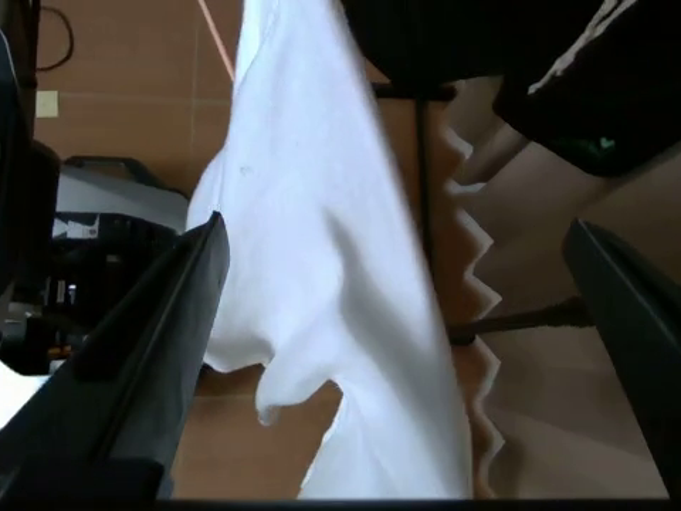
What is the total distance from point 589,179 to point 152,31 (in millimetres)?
1167

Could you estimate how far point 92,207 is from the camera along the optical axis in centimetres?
100.7

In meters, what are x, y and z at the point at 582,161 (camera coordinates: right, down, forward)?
(0.402, -0.156, 0.730)

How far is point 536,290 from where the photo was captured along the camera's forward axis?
3.357 feet

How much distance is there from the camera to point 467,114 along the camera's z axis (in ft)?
3.99

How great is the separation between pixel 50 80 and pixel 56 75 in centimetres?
1.8

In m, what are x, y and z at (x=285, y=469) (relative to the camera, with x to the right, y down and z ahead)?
(-0.132, 0.531, 1.132)

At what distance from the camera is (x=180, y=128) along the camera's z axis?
3.972ft

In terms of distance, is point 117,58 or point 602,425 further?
point 117,58

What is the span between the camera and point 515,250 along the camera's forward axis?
1.11 metres

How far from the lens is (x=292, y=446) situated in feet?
3.75

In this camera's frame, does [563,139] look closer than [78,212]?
Yes

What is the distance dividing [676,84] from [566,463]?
0.79 metres

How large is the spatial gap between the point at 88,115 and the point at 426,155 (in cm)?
90.1

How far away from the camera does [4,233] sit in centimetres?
38.8

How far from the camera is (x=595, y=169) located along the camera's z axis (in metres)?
0.73

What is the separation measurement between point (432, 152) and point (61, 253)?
945mm

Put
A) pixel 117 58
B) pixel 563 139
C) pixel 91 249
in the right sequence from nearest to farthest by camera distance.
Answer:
pixel 563 139 < pixel 91 249 < pixel 117 58

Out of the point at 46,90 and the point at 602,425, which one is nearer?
the point at 602,425

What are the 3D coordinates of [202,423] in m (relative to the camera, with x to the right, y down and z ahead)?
(-0.335, 0.412, 1.128)

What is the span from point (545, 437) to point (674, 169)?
0.68m

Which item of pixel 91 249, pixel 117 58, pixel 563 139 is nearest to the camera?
pixel 563 139

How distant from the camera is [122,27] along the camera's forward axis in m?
1.26
